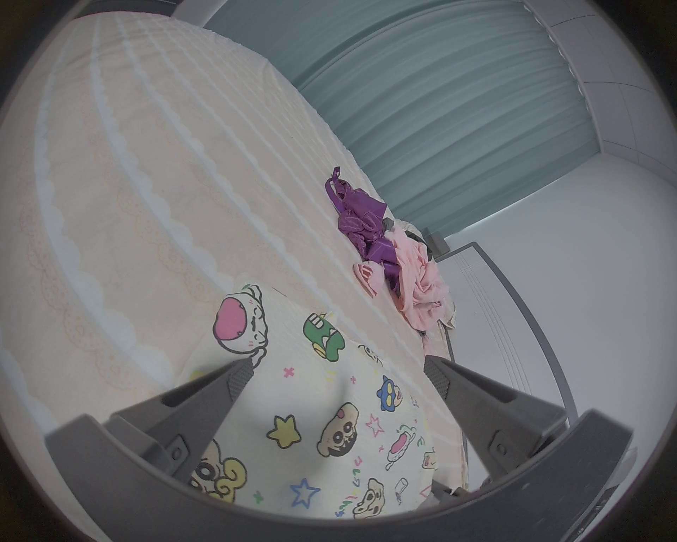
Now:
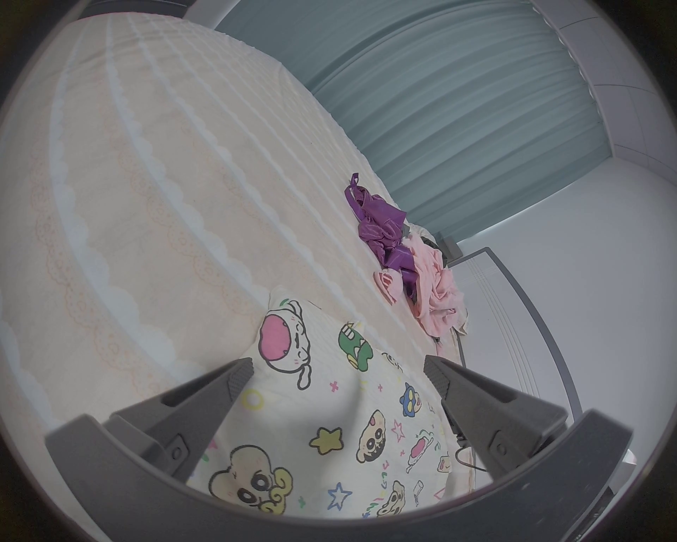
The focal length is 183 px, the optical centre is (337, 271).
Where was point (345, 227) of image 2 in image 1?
[323, 219]
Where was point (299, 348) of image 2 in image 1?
[256, 331]
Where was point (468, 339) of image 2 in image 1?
[455, 333]
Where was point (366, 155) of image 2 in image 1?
[352, 151]
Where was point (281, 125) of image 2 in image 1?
[260, 119]
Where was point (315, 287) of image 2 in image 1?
[285, 276]
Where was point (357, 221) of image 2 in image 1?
[337, 213]
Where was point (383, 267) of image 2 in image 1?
[364, 259]
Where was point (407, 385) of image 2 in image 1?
[385, 378]
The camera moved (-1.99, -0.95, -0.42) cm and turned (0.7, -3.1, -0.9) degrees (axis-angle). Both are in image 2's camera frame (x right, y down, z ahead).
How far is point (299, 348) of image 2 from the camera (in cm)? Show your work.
Same point in image 1: (256, 331)
Lens distortion: too large to triangulate
Estimated depth ≈ 10.8 cm
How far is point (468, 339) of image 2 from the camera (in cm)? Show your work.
Same point in image 1: (455, 333)
Lens distortion: too large to triangulate
Estimated depth ≈ 77.4 cm
